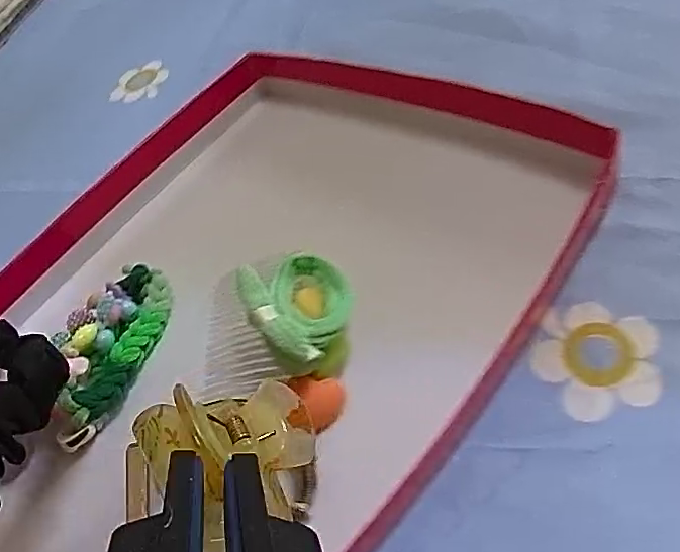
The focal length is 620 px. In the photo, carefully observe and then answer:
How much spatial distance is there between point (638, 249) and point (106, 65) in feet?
1.291

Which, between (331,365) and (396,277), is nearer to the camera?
(331,365)

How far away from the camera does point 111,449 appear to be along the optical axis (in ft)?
0.715

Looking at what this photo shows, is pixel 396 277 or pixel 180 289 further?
pixel 180 289

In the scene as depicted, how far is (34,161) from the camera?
1.243 ft

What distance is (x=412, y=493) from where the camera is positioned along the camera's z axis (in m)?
0.173

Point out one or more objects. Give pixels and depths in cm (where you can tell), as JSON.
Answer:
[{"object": "green beaded tie", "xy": [127, 349]}, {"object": "green bow tie", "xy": [299, 309]}, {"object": "red-rimmed white tray", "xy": [602, 183], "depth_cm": 21.0}]

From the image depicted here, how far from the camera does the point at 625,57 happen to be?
11.28 inches

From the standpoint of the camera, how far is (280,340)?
0.635ft

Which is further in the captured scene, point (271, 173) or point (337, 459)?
point (271, 173)

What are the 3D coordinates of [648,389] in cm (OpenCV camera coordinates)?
(10.3, 3.5, 18.5)

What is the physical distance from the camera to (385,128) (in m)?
0.300

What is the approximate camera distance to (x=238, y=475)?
0.111m

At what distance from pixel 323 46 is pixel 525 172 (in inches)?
6.42

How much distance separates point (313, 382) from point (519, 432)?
7.0 cm

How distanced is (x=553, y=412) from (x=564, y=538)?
41mm

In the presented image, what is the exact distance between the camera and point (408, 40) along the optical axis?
34.1cm

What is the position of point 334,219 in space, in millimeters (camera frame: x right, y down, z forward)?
(-2, -24, 270)
